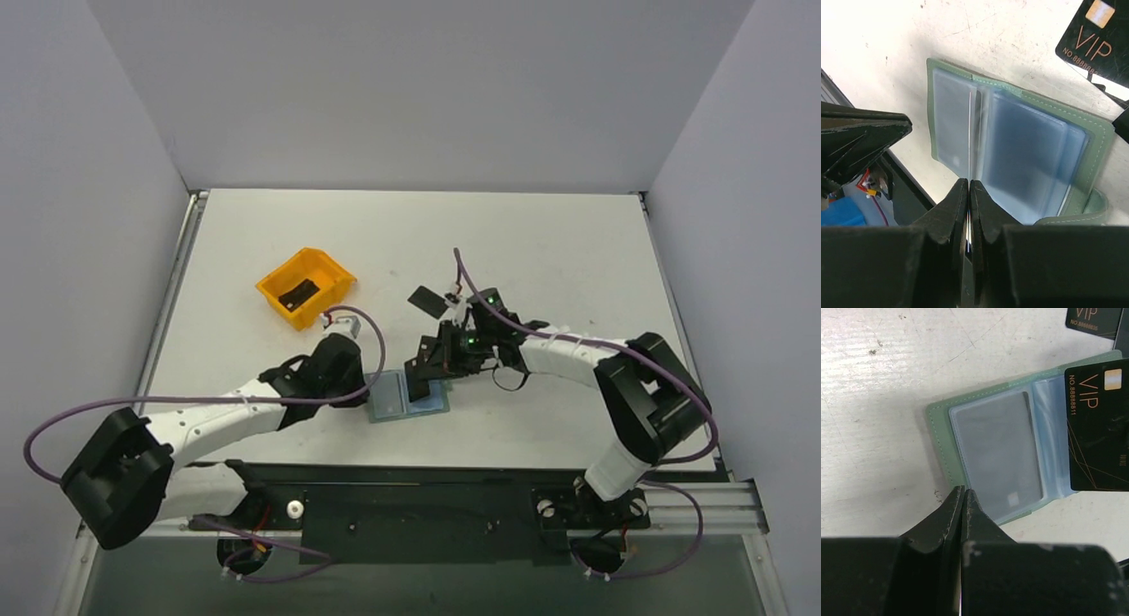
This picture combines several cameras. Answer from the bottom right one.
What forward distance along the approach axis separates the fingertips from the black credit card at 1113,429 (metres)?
Moving straight along its axis, the tool tip reaches the level of the black credit card at 1113,429 after 0.033 metres.

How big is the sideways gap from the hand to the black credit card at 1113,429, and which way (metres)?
The left/right displacement of the black credit card at 1113,429 relative to the tool tip is 0.090 metres to the right.

